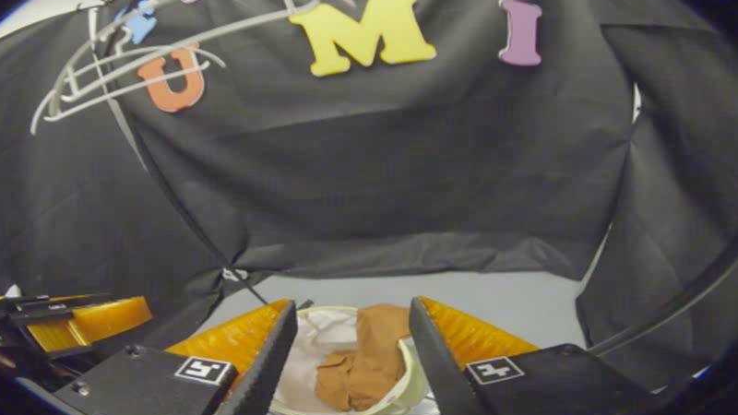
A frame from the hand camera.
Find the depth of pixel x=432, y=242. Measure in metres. That's 1.166m.
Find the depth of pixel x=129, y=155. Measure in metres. That's 0.693m.
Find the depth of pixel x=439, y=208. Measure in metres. That's 1.068m.
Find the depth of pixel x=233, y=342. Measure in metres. That's 0.095m.
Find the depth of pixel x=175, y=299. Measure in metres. That's 1.067m.
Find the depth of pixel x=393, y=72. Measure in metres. That's 0.730m.
